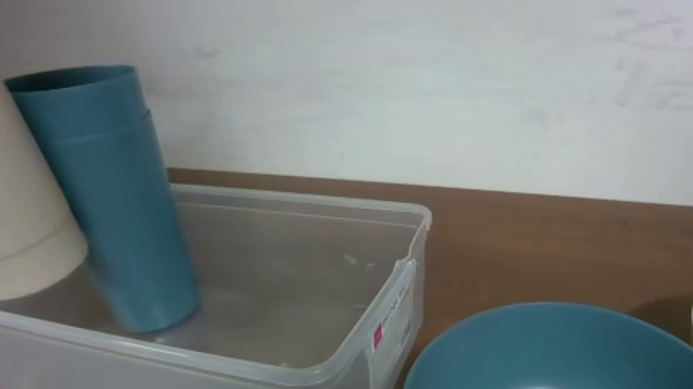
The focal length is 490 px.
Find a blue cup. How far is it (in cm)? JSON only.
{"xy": [82, 108], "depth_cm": 30.3}
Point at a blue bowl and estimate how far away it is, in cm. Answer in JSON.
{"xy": [546, 388], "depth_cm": 31.2}
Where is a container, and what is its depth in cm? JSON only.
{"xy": [271, 373], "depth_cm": 22.5}
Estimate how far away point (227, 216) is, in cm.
41.4
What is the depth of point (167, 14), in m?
0.644
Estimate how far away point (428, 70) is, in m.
0.578
